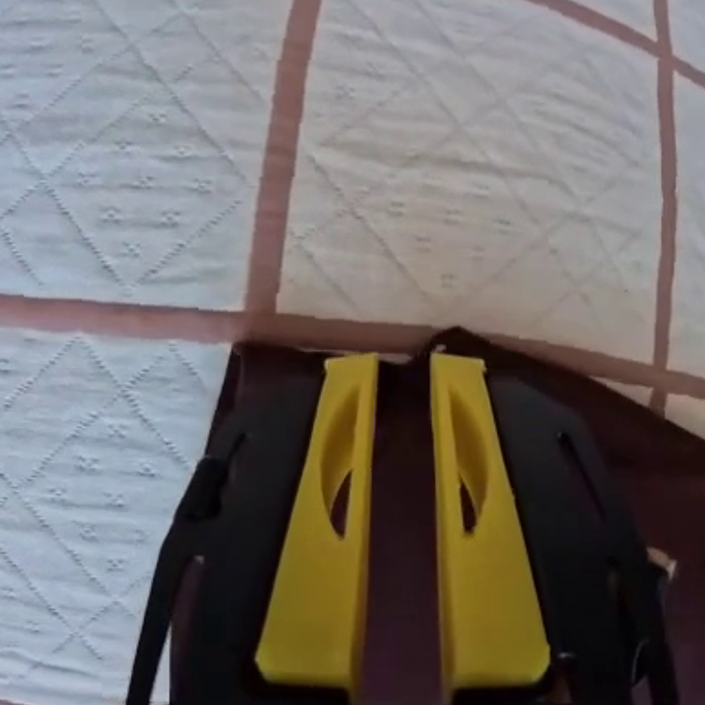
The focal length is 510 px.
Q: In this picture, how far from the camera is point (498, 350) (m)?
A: 0.229 m.
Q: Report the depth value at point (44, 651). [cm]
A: 19.7 cm.
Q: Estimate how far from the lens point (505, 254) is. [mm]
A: 234 mm.
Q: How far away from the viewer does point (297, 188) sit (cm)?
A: 21.9 cm.
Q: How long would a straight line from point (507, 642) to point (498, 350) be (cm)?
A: 17.8 cm.
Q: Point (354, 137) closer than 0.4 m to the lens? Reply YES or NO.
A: YES.
